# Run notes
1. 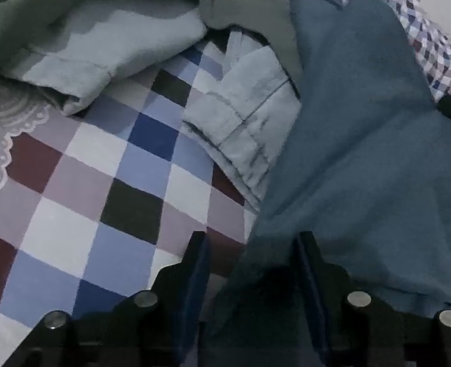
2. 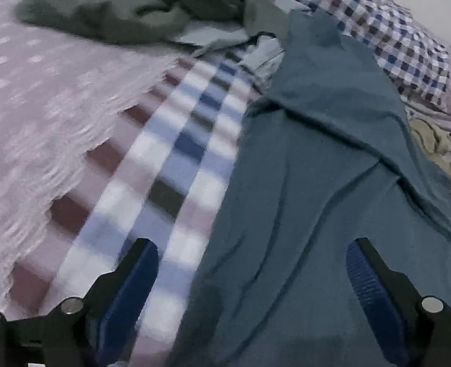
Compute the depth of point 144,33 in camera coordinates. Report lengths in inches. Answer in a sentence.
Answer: Judging by eye, point 144,33 is 11.7 inches from the camera.
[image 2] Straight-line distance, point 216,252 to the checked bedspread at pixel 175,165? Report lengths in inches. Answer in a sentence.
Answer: Taking depth into account, point 216,252 and the checked bedspread at pixel 175,165 are 2.6 inches apart.
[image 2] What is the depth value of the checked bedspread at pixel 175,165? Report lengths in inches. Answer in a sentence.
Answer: The range from the camera to the checked bedspread at pixel 175,165 is 8.2 inches.
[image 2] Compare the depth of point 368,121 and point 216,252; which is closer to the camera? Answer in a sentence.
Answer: Weighing point 368,121 against point 216,252 for camera distance, the nearer is point 216,252.
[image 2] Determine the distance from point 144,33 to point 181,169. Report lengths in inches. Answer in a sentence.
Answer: A string stretched from point 144,33 to point 181,169 would measure 7.2 inches.
